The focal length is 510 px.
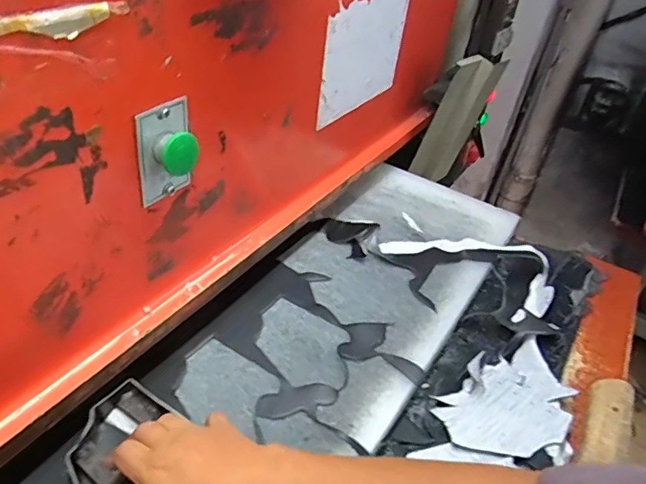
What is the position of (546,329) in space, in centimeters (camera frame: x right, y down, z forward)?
(29.9, 11.8, 68.8)

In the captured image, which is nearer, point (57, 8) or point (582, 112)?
point (57, 8)

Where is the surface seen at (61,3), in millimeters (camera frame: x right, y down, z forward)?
(-167, -152, 328)

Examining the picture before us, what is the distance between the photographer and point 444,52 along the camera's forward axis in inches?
40.72

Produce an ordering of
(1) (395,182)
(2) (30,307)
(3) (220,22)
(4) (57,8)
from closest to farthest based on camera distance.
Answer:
(4) (57,8) → (2) (30,307) → (3) (220,22) → (1) (395,182)

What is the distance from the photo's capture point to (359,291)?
27.85 inches

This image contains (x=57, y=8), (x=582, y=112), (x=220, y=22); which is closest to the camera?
(x=57, y=8)

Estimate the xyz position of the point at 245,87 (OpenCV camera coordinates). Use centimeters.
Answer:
(-10.9, -21.7, 72.1)

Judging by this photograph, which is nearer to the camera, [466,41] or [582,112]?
[466,41]

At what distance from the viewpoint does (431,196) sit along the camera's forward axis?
933 millimetres

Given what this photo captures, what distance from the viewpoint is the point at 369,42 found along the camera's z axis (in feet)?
2.396

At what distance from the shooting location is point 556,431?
22.24 inches

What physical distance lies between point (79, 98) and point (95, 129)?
3.0cm

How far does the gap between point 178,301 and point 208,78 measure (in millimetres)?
235

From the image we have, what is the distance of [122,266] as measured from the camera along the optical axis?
480mm

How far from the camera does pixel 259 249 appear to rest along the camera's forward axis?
0.655 metres

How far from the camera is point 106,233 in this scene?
0.444 metres

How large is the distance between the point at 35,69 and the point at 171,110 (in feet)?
0.418

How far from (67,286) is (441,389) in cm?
43.7

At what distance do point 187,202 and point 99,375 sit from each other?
186 millimetres

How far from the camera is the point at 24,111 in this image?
1.110 ft

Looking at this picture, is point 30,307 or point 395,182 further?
point 395,182

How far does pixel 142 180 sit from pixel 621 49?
1760 mm
